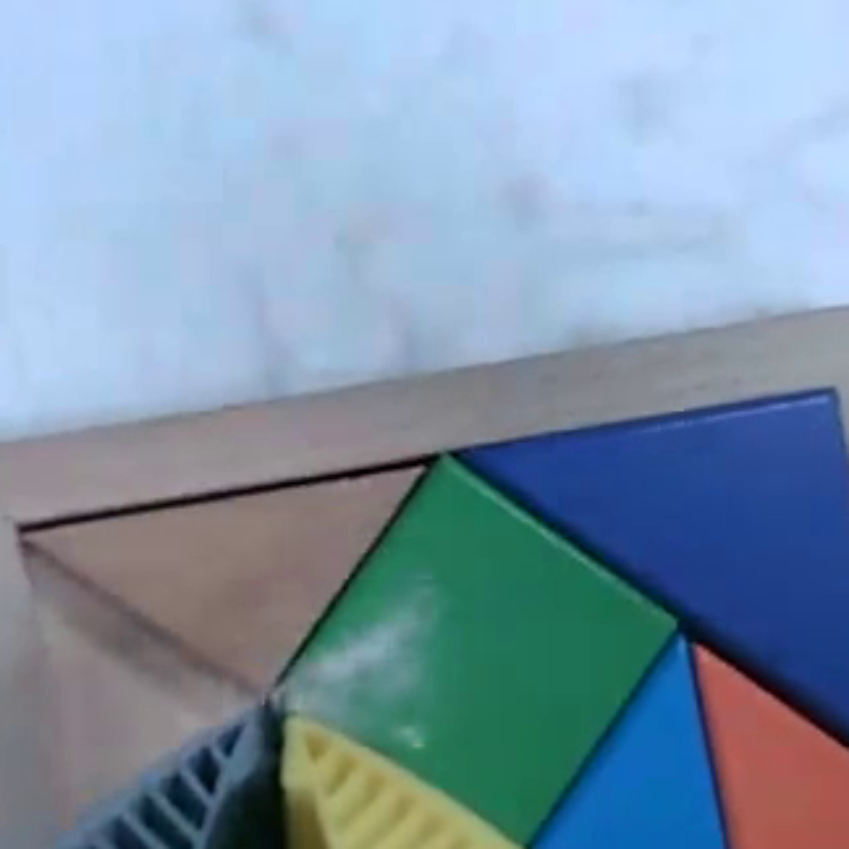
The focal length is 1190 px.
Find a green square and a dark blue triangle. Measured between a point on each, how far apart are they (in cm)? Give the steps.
Green square: pixel (478, 643), depth: about 12.9 cm
Dark blue triangle: pixel (716, 538), depth: about 13.1 cm
Difference across the image: about 2.9 cm
Depth difference = 13.1 - 12.9 = 0.2 cm
Distance = sqrt(difference across the image^2 + depth difference^2) = sqrt(2.9^2 + 0.2^2) = 2.9 cm
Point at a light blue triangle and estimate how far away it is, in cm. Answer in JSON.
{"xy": [653, 829], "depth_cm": 12.8}
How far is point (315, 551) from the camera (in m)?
0.131
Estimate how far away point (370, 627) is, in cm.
12.9
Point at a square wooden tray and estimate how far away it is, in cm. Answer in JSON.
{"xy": [404, 420], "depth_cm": 13.1}
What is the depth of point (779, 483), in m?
0.132
